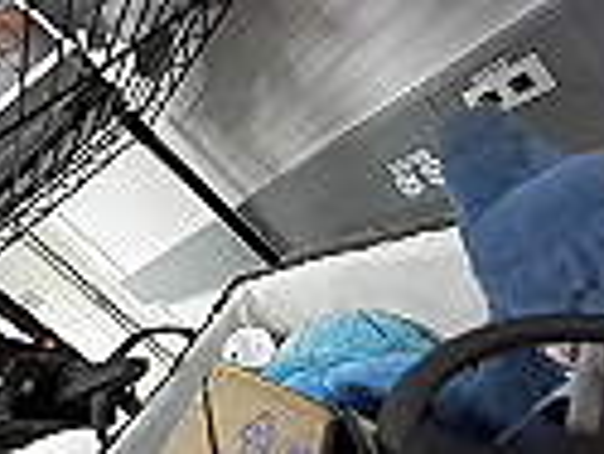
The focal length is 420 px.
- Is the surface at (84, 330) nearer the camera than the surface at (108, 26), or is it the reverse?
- the surface at (108, 26)
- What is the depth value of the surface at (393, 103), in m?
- 0.470 metres
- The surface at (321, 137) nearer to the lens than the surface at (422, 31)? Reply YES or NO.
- NO
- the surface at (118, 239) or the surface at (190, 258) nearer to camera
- the surface at (190, 258)
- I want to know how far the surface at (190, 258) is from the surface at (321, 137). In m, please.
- 0.570 metres
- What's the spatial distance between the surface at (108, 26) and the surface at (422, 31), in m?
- 0.306 metres
